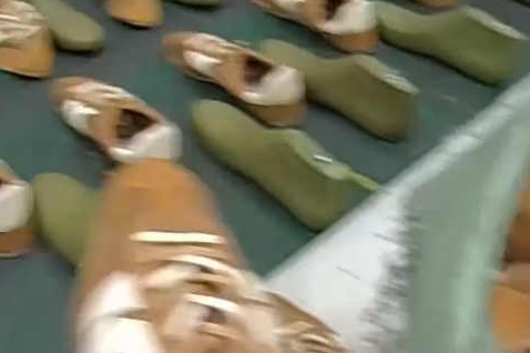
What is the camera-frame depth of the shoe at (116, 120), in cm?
92.3
